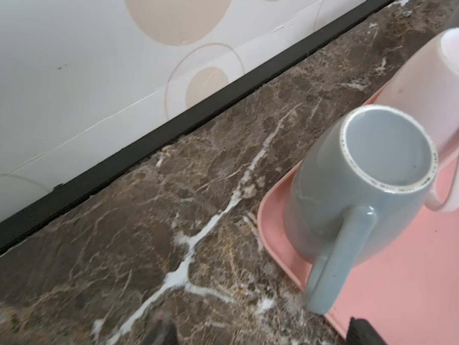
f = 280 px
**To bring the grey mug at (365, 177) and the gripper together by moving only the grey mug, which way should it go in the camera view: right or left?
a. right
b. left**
b.

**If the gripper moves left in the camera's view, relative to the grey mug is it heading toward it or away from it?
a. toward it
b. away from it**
b.

